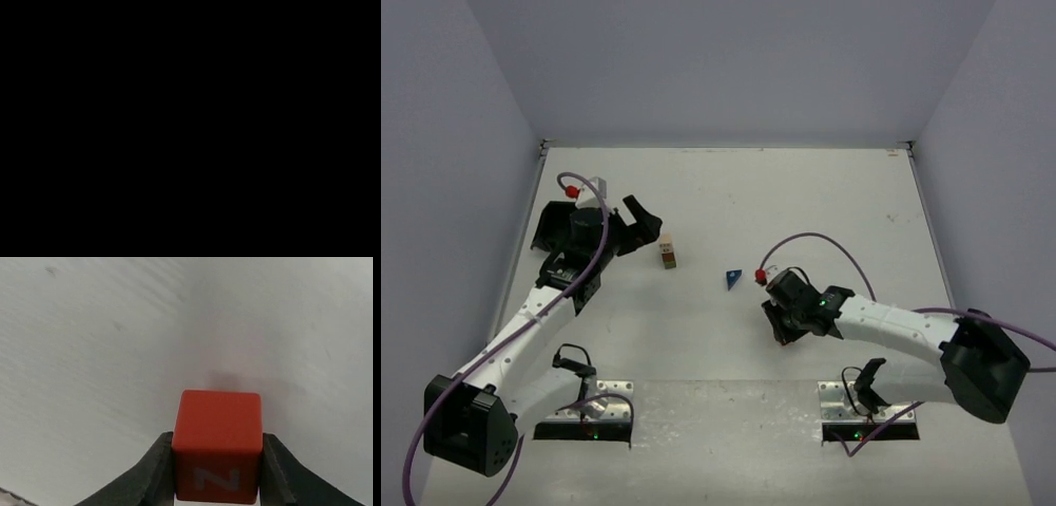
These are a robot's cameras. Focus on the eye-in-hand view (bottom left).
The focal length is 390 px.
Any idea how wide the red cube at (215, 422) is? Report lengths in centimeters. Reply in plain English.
In reality, the red cube at (215, 422) is 2.8cm wide.
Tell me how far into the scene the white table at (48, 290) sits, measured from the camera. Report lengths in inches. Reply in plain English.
The white table at (48, 290) is at a depth of 5.8in.
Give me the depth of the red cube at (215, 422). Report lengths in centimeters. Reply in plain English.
In camera coordinates, the red cube at (215, 422) has a depth of 13.1cm.
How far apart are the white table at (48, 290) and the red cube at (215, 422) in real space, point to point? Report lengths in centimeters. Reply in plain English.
A straight line from the white table at (48, 290) to the red cube at (215, 422) would be 8.1cm long.
